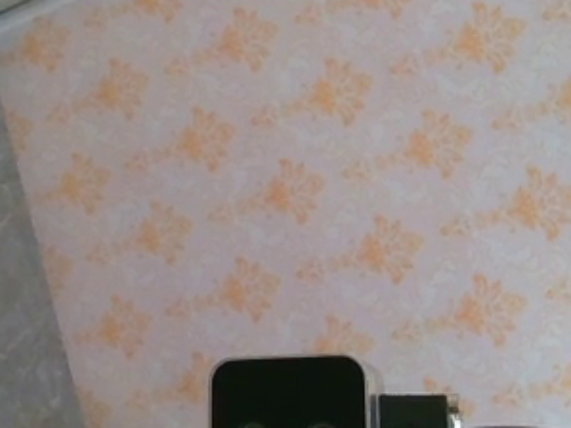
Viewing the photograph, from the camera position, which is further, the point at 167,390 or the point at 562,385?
the point at 167,390

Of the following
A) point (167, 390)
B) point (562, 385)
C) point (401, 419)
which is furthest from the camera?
point (167, 390)

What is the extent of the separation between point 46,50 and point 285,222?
0.288 m

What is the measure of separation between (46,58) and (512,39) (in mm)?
413

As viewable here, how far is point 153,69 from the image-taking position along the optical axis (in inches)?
27.57

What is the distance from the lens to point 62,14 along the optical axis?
28.30 inches

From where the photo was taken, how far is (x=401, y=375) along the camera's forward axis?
0.644m

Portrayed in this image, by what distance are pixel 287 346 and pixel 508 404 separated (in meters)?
0.184

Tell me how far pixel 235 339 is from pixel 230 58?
0.251 metres

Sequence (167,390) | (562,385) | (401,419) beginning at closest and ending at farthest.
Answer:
(401,419), (562,385), (167,390)

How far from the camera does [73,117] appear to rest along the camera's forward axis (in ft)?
2.326

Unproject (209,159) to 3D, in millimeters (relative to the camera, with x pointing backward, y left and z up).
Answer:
(-685, 70, 48)

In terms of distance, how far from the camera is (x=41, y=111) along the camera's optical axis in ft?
2.344

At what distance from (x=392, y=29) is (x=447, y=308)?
0.237 metres

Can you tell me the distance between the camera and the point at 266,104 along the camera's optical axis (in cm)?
68.1

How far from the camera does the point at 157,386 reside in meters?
0.671

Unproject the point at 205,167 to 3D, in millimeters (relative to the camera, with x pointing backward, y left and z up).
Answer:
(-685, 73, 42)

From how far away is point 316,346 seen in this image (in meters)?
0.655

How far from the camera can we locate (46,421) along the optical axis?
547 millimetres

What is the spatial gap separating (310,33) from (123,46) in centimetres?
17.3

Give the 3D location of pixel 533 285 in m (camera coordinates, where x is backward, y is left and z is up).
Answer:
(-0.636, -0.195, -0.059)

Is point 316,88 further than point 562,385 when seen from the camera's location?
Yes

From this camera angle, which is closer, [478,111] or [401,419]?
[401,419]
